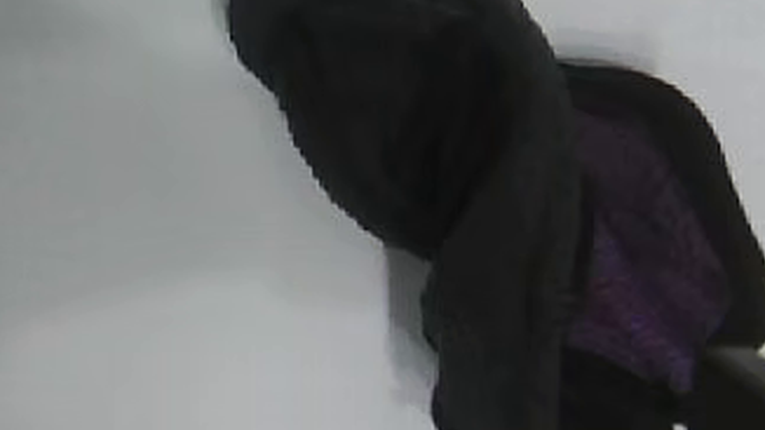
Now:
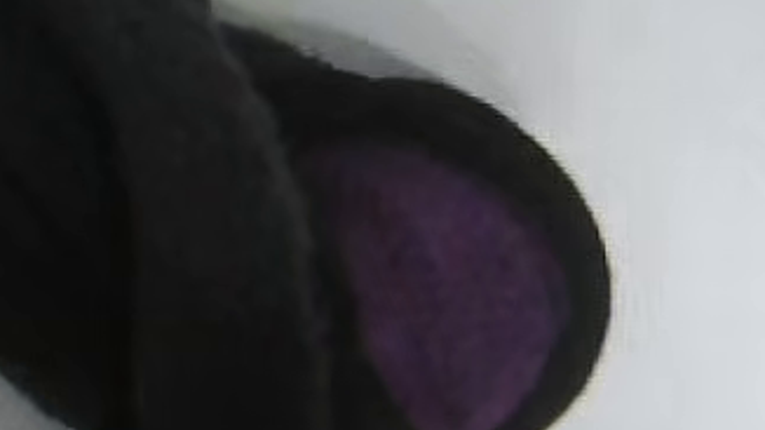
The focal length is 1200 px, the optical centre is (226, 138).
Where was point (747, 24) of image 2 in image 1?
out of view
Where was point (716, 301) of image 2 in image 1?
out of view
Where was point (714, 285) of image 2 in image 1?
out of view
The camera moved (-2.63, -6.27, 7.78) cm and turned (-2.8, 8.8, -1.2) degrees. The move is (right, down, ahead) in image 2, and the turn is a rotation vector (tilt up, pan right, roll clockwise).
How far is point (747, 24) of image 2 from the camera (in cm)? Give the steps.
In image 1: out of view, so can't triangulate
Depth by eye ≈ 15.8 cm
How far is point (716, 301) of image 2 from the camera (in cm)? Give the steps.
In image 1: out of view, so can't triangulate
Depth by eye ≈ 16.1 cm
